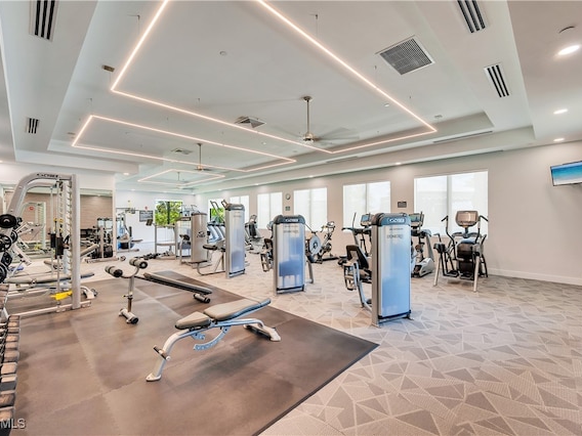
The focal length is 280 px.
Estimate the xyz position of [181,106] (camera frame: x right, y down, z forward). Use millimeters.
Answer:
(-2072, -2107, 5238)

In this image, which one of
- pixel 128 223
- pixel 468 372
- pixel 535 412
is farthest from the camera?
pixel 128 223

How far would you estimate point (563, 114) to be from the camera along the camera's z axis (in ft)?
14.5

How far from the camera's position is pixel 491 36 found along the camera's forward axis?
2.98 m

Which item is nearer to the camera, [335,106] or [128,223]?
[335,106]

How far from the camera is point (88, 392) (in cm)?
228

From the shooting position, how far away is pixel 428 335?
3.46m

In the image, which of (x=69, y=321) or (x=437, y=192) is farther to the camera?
(x=437, y=192)

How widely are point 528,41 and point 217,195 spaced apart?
604 inches

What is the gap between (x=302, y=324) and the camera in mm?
3757

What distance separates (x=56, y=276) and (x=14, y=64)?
3.30m

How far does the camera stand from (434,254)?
8063 millimetres

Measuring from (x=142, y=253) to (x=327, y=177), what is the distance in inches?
320

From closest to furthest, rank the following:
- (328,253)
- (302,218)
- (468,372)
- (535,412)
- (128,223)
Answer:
(535,412) < (468,372) < (302,218) < (328,253) < (128,223)

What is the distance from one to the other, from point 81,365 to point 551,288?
775 centimetres

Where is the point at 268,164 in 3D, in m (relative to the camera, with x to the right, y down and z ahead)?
(-0.87, -2.09, 10.84)

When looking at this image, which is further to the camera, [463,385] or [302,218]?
[302,218]

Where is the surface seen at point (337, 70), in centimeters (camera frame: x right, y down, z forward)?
(67, -217, 412)

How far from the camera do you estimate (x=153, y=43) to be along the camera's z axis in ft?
11.0

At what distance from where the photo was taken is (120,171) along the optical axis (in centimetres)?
992

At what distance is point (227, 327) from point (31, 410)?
161 centimetres

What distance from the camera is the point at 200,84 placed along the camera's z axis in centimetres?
441

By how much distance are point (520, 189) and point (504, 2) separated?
214 inches
